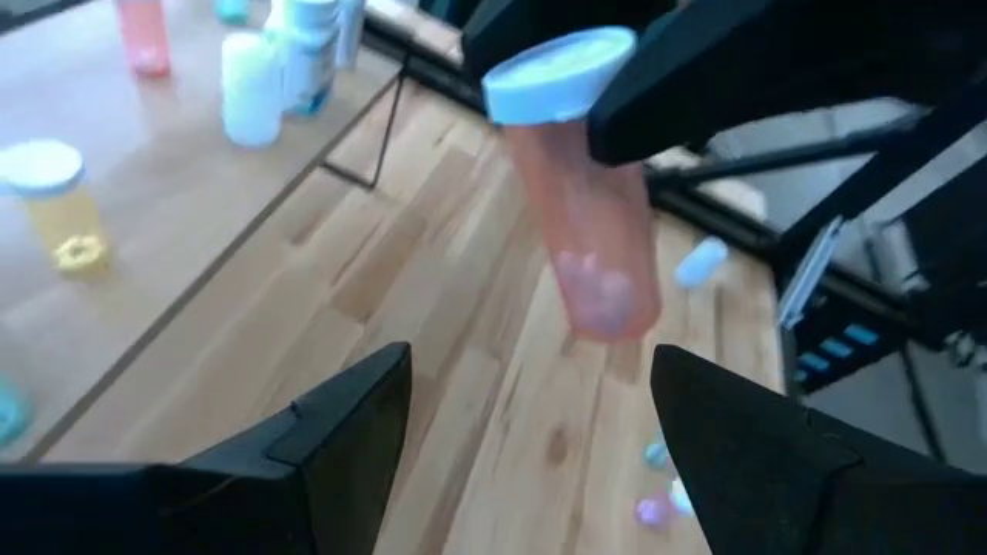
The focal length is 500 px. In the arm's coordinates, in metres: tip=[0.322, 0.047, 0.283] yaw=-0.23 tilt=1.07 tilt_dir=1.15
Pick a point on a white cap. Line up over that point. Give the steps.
White cap: pixel (562, 74)
Spot straight below the gripper: below the image
Gap right in the image ≈ -0.016 m
Gap up in the image ≈ 0.031 m
Image right, in the arm's axes = (cos(yaw), sin(yaw)) = (cos(-0.23), sin(-0.23)) = (0.974, -0.228)
Image up, in the arm's axes = (-sin(yaw), cos(yaw)) = (0.228, 0.974)
Move = gap right × image right + gap up × image up = -0.016 × (0.974, -0.228) + 0.031 × (0.228, 0.974) = (-0.009, 0.034) m
Target = tip + move = (0.322, 0.047) + (-0.009, 0.034) = (0.313, 0.081) m
Length of the move = √((-0.009)² + 0.034²) = 0.035 m
Lined up before the move (within 0.02 m)? 0.035 ≥ 0.02, so no
